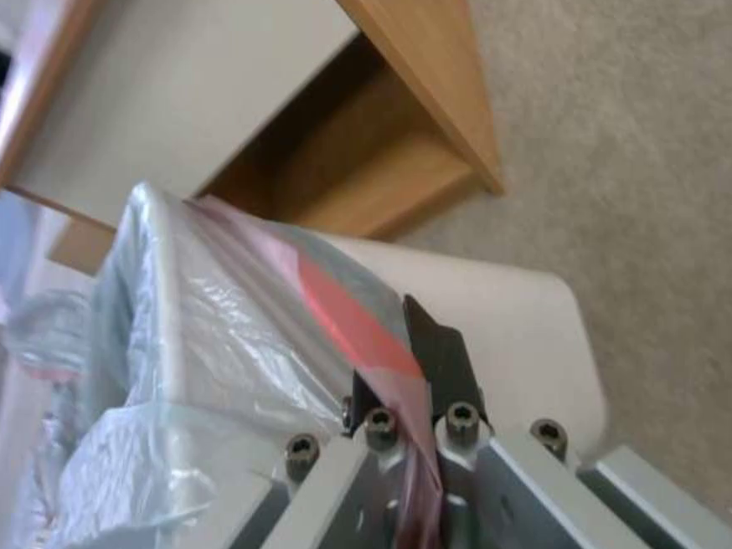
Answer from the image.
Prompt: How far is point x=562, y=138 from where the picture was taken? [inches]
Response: 20.3 in

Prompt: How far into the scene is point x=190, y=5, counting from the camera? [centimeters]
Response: 32.8 cm

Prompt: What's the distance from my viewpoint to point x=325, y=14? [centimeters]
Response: 35.2 cm

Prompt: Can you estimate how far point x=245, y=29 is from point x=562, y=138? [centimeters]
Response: 39.1 cm

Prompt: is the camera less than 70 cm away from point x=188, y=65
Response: yes

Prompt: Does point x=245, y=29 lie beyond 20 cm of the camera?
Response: yes

